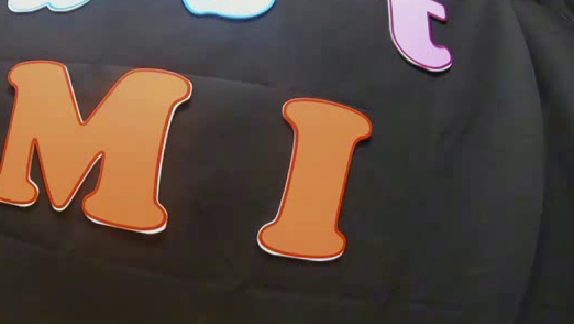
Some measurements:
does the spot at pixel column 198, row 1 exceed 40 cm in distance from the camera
yes
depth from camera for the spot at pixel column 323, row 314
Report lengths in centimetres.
58.2 cm
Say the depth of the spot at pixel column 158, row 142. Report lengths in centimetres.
54.8 cm
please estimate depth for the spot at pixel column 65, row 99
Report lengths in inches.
20.7 in
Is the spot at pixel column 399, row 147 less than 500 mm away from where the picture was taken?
no
